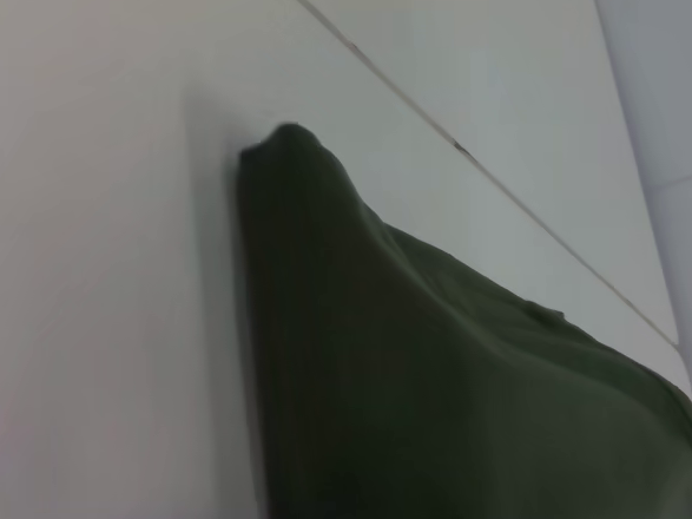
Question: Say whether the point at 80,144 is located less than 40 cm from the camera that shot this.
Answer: yep

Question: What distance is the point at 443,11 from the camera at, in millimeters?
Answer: around 438 mm

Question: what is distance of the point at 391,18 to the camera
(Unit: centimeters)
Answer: around 37.0 cm

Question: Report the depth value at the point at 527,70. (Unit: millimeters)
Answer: around 554 mm

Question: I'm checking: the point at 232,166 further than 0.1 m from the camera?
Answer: yep

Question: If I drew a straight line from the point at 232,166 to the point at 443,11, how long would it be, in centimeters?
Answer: around 26.2 cm

